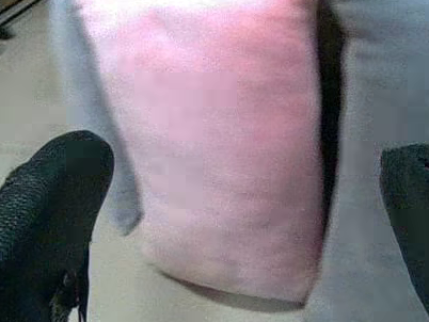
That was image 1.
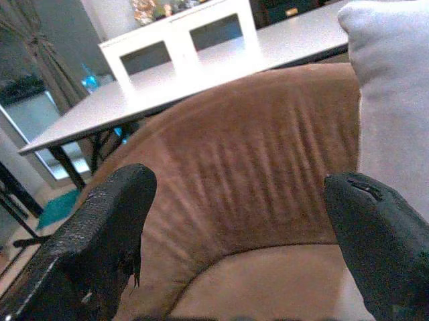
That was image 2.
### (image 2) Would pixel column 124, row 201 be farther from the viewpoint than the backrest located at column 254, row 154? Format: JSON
{"answer": false}

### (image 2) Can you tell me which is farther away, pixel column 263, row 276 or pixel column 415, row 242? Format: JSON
{"answer": "pixel column 263, row 276"}

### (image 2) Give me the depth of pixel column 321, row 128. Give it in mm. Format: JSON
{"answer_mm": 533}

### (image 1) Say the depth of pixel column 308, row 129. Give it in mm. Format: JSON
{"answer_mm": 405}

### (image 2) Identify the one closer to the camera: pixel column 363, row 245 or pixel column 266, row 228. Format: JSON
{"answer": "pixel column 363, row 245"}

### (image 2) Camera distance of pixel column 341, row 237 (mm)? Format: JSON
{"answer_mm": 90}

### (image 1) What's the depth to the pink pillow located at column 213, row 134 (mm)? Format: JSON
{"answer_mm": 415}

